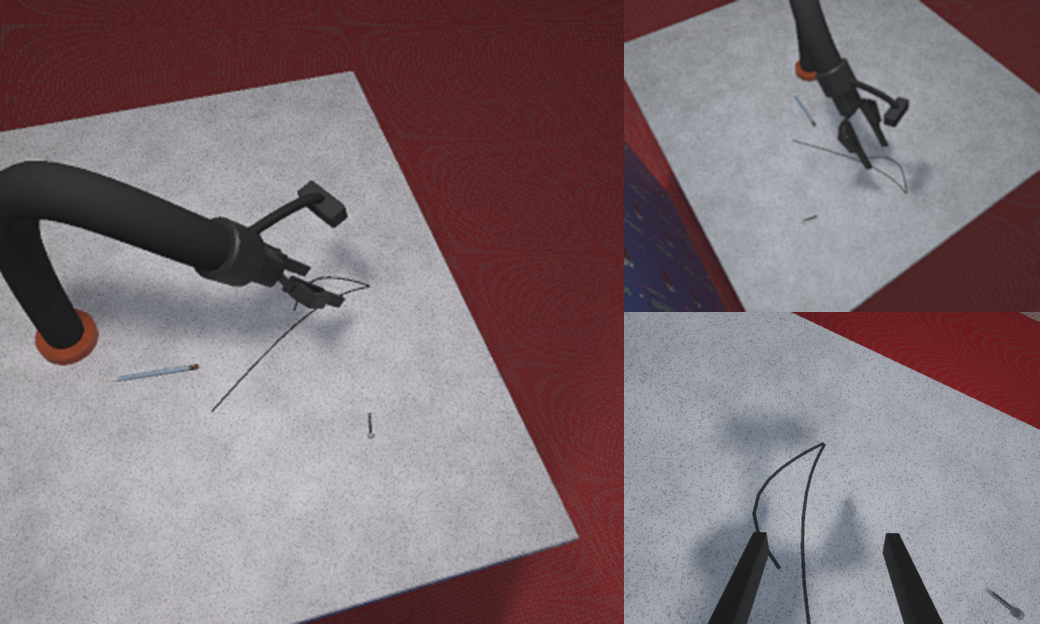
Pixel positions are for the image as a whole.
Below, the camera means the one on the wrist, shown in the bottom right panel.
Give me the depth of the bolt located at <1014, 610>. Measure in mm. Around 212 millimeters
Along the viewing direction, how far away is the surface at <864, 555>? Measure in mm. Around 208 millimeters
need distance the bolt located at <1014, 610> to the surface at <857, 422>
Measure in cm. Around 24.3 centimeters
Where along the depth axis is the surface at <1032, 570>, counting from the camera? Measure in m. Around 0.232 meters
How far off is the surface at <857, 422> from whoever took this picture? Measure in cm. Around 24.1 centimeters
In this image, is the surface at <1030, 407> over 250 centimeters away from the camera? No
